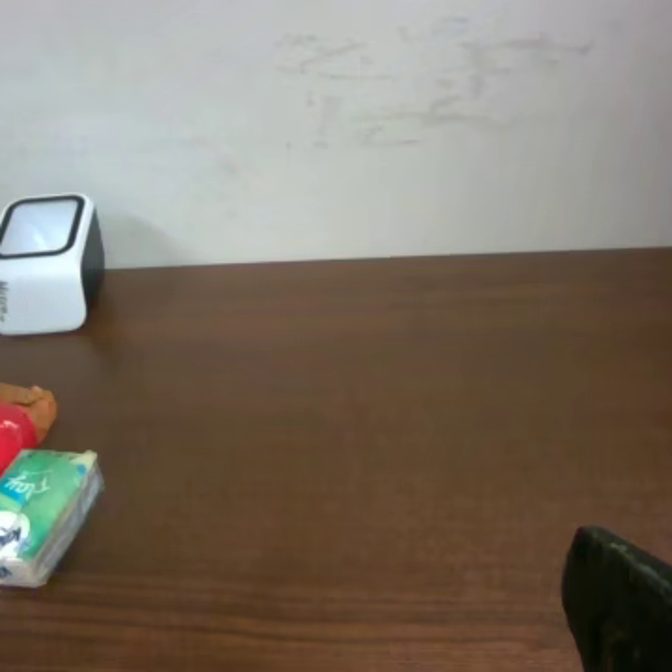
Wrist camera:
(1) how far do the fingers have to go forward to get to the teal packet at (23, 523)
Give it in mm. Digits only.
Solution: 161
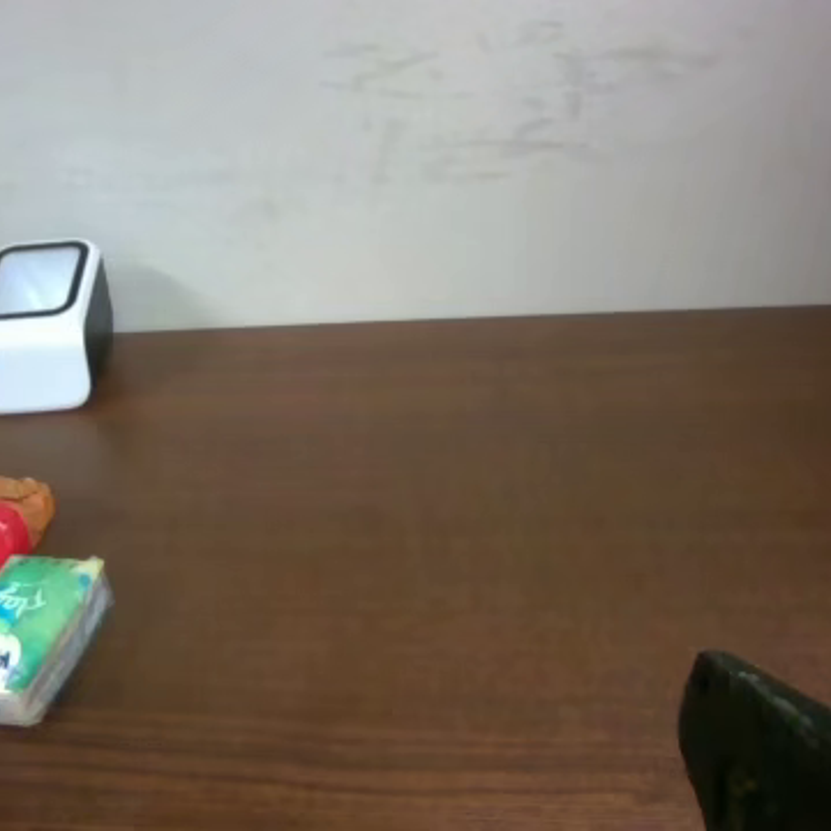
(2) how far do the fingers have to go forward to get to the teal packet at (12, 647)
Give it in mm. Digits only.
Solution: 160
